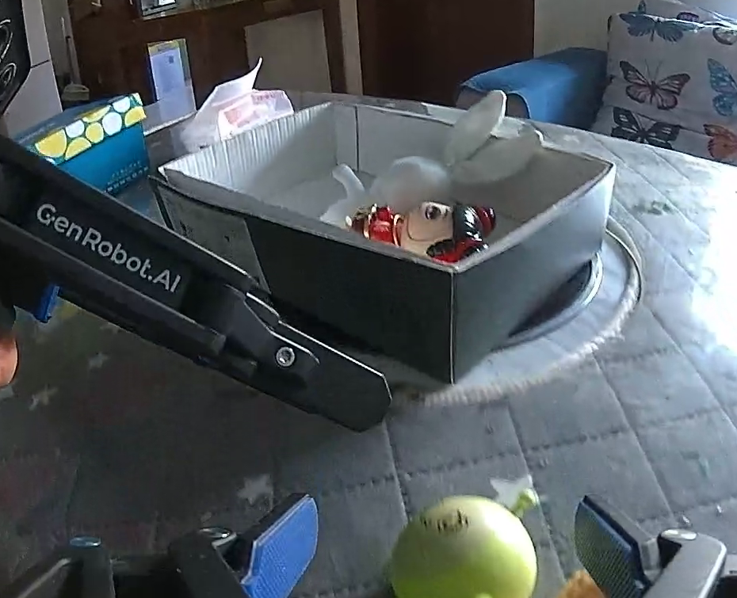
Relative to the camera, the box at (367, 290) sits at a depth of 30.6 centimeters.
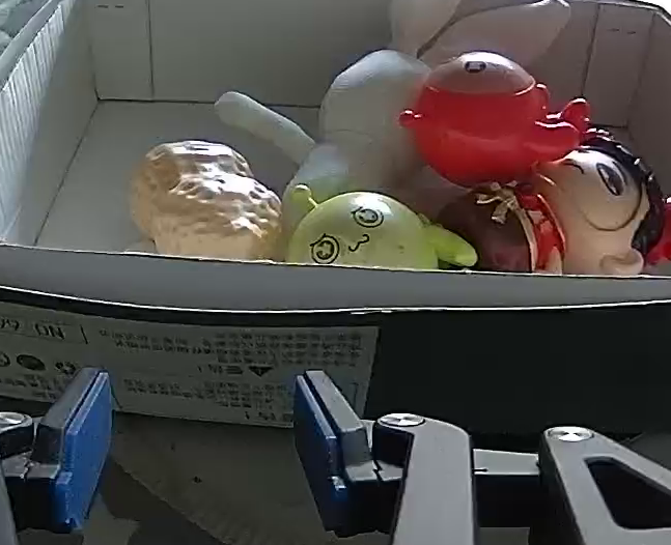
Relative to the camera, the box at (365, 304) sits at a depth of 18.5 centimeters.
